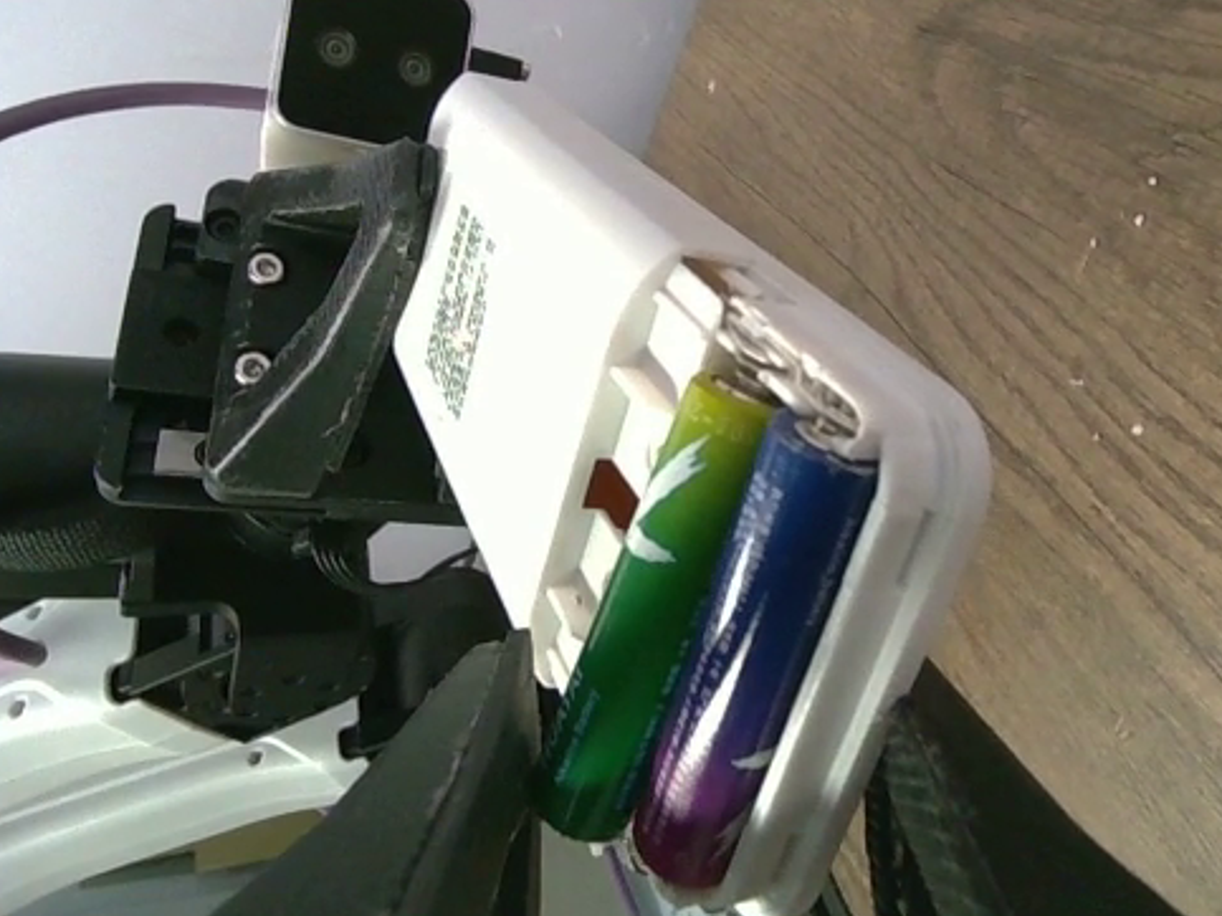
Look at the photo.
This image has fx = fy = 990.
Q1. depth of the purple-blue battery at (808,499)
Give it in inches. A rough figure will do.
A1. 3in

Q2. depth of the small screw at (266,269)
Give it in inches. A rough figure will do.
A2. 8in

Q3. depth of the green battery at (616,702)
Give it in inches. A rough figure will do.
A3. 3in

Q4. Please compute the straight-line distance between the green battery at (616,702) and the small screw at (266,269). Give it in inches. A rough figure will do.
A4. 6in

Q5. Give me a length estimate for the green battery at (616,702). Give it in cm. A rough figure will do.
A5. 4cm

